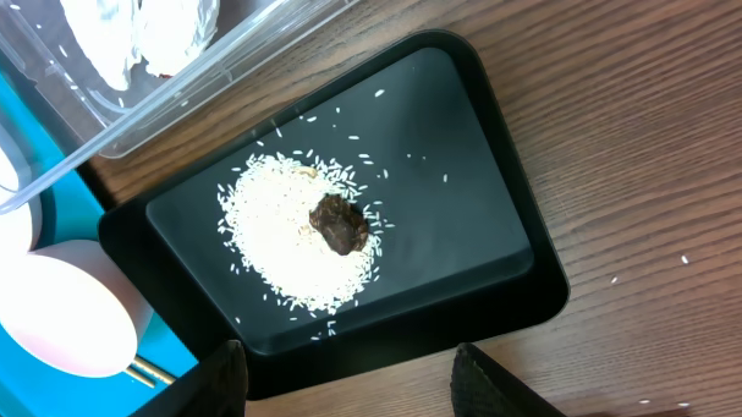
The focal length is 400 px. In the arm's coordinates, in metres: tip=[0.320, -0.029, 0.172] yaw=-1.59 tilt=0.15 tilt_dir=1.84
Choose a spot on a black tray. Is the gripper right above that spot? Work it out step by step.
Black tray: at (471, 285)
Where the gripper would land: (389, 148)
Error right in the image ~ 0.064 m
Error up in the image ~ -0.099 m
Image right, in the arm's axes = (cos(yaw), sin(yaw)) = (cos(-1.59), sin(-1.59)) = (-0.019, -1.000)
Image up, in the arm's axes = (-sin(yaw), cos(yaw)) = (1.000, -0.019)
Move = error right * image right + error up * image up = 0.064 * (-0.019, -1.000) + (-0.099) * (1.000, -0.019) = (-0.100, -0.062) m
Goal = tip + move = (0.320, -0.029) + (-0.100, -0.062) = (0.220, -0.091) m
Distance to move = sqrt((-0.100)**2 + (-0.062)**2) = 0.118 m
Lined up (within 0.02 m)? 0.118 >= 0.02, so no
